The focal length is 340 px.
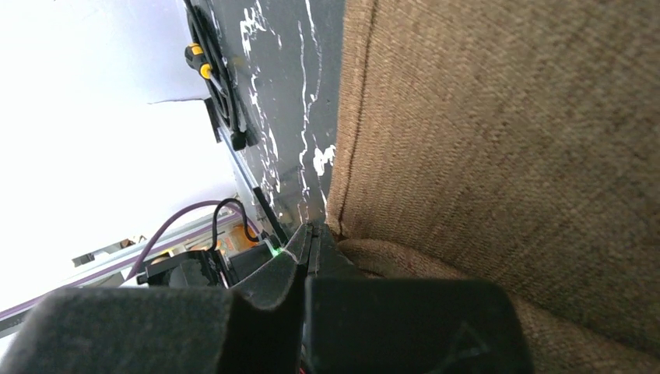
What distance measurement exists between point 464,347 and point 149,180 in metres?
0.645

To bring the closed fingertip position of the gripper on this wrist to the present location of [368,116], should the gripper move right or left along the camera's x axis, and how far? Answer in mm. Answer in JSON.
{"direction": "right", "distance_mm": 20}

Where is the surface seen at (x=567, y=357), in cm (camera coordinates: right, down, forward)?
(4.4, 3.1, 6.2)

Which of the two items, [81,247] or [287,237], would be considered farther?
[81,247]

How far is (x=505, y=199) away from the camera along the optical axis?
0.073m

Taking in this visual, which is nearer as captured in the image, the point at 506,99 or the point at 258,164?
the point at 506,99

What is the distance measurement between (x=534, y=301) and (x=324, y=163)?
0.119m

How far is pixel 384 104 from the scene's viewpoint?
9.7cm

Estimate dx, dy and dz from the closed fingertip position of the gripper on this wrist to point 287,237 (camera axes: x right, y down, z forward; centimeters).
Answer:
(-4.0, 3.5, 22.9)

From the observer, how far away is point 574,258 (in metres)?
0.062

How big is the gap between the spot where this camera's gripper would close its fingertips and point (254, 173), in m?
0.276

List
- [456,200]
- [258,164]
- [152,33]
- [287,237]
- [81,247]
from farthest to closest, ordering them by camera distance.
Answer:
[81,247] → [152,33] → [287,237] → [258,164] → [456,200]

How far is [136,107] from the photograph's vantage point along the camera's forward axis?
47.8 cm

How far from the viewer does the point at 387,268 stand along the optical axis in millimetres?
112

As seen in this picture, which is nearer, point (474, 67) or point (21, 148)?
point (474, 67)

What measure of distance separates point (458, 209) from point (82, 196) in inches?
24.72

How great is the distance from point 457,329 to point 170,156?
0.613 meters

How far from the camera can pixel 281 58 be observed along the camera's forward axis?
0.175 meters

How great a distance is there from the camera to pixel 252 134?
1.068 feet

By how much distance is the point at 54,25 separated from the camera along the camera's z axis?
0.369 meters

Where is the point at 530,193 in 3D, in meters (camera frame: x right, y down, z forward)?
(0.040, 0.001, 0.066)

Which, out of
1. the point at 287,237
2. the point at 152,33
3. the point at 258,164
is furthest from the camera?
the point at 152,33

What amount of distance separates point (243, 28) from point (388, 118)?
0.530 ft

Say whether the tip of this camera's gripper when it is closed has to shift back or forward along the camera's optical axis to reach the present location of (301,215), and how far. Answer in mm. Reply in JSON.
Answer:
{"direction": "forward", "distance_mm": 116}

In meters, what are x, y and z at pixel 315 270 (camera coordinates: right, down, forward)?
(-0.004, 0.021, 0.090)

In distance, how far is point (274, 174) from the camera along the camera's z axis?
30.2 centimetres

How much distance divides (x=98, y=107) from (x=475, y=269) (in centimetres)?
52.5
